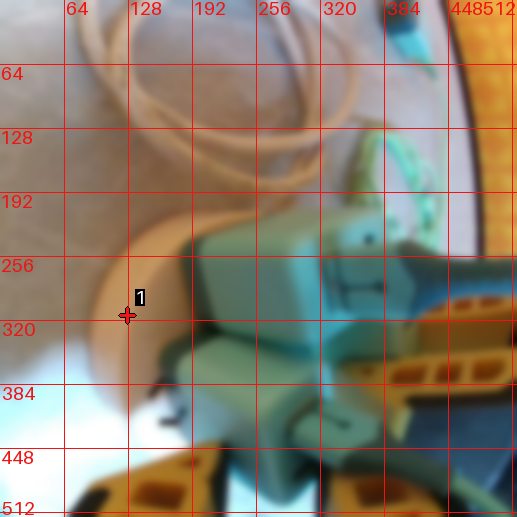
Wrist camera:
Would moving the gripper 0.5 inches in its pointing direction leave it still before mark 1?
Yes.
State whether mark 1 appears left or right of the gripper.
left
